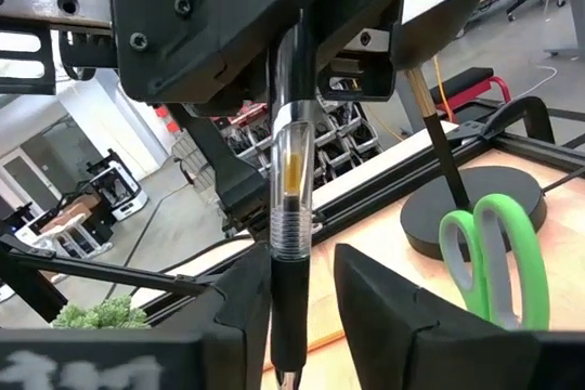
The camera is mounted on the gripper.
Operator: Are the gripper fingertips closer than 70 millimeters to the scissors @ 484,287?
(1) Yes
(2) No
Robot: 2
